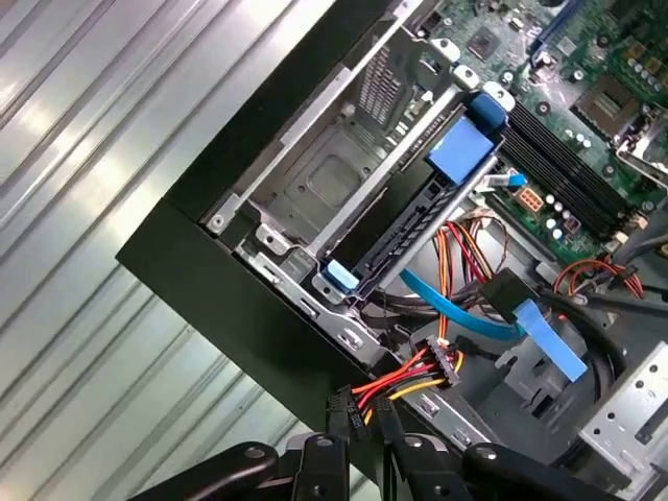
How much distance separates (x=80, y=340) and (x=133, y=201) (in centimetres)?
13.0

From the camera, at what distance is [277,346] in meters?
0.184

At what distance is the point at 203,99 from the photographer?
13.99 inches

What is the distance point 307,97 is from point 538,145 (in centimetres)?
23.5

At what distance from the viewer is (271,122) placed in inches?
7.13

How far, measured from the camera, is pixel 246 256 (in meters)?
0.188

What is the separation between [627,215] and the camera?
1.073 feet

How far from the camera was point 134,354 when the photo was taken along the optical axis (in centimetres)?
36.0

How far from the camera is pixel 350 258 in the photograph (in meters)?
0.203

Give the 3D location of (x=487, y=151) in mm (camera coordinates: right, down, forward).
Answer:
(75, -51, 201)

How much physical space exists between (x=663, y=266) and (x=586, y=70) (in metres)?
0.180

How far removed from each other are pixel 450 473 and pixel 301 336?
0.102 m

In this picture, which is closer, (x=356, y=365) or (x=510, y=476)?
(x=510, y=476)

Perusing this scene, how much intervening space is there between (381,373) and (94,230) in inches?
11.65

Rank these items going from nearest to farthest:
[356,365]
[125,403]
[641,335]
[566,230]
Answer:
[356,365], [641,335], [566,230], [125,403]

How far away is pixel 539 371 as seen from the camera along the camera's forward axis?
301 mm

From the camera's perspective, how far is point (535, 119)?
13.11 inches

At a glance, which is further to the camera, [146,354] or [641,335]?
[146,354]

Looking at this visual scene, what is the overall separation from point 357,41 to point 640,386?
8.26 inches

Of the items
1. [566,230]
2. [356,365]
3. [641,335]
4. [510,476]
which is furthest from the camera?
[566,230]

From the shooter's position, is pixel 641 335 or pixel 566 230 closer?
pixel 641 335

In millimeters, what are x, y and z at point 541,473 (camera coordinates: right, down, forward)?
(49, 52, 97)

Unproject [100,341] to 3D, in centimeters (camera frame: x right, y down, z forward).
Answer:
(-20.5, 7.5, 35.9)
